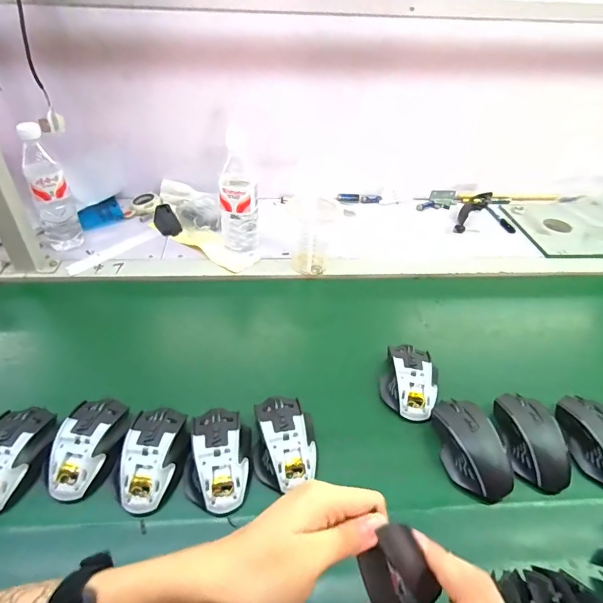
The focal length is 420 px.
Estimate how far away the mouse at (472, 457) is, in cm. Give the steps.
Opposite edges: (445, 400), (496, 503)
Real size: about 13.6 cm
Size in the image = sqrt((496 - 445)^2 + (503 - 400)^2) = 115 px
Depth = focal length * real size / size in the image = 420 * 13.6 / 115 = 49.7 cm
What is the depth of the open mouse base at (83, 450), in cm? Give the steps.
Opposite edges: (112, 399), (51, 497)
Real size: about 13.5 cm
Size in the image = sqrt((112 - 51)^2 + (497 - 399)^2) = 115 px
Depth = focal length * real size / size in the image = 420 * 13.5 / 115 = 49.3 cm
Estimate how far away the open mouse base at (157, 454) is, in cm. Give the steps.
Opposite edges: (173, 409), (126, 511)
Real size: about 12.9 cm
Size in the image = sqrt((173 - 126)^2 + (511 - 409)^2) = 112 px
Depth = focal length * real size / size in the image = 420 * 12.9 / 112 = 48.4 cm
